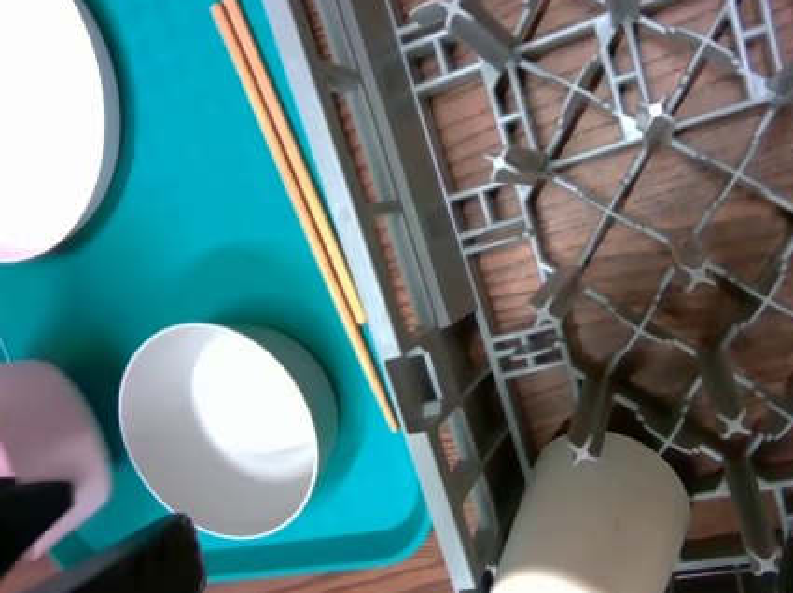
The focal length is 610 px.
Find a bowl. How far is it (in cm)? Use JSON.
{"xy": [228, 416], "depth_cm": 35.9}
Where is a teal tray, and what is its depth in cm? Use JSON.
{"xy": [187, 252], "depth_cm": 34.9}
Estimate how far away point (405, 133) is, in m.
0.259
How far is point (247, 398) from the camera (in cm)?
35.3
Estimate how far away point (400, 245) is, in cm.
24.0
